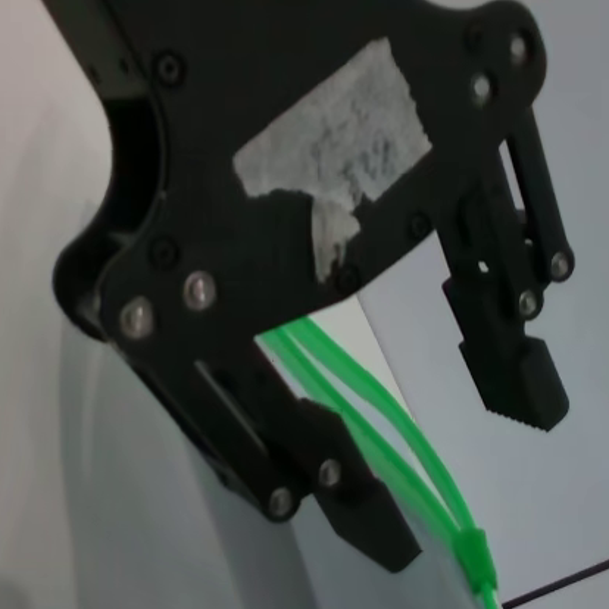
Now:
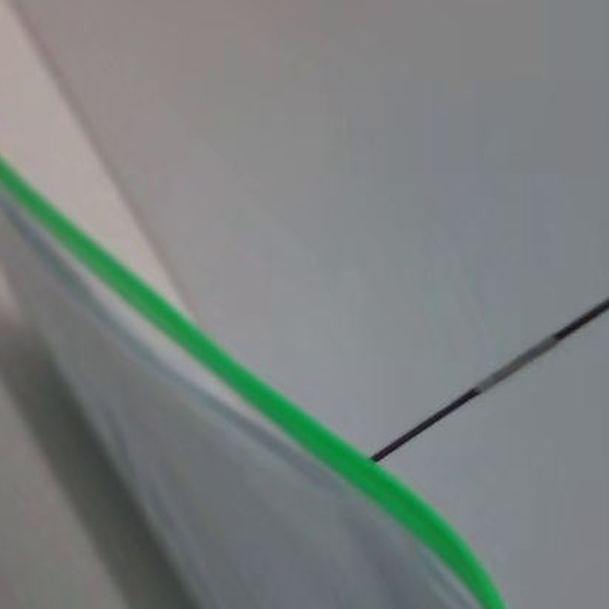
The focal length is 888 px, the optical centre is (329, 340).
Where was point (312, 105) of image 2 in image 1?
[580, 200]
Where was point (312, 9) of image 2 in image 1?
[594, 107]
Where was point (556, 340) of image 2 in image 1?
out of view
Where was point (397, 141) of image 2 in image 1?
out of view
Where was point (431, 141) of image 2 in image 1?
out of view
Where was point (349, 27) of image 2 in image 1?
out of view
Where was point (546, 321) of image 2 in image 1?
out of view
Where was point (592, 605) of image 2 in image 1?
out of view
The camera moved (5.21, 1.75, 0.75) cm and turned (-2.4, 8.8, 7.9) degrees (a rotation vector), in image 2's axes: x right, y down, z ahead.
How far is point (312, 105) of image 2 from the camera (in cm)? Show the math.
In image 1: (580, 200)
Lens distortion: small
Corrected for the turn = (580, 200) rotated by (2.4, -8.8, -7.9) degrees = (416, 143)
Parallax in x = 416 - 312 = 104 px
Pixels from centre = 416 - 329 = 87 px
Depth = (focal length * move right - pixels from centre * move ahead) / parallax = (888 * 5.21 - 87 * 0.75) / 104 = (4626.48 - 65.25) / 104 = 4561.23 / 104 = 43.9 cm
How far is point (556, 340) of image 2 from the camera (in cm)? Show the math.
In image 1: out of view, so can't triangulate
Depth by eye ~ 40.6 cm
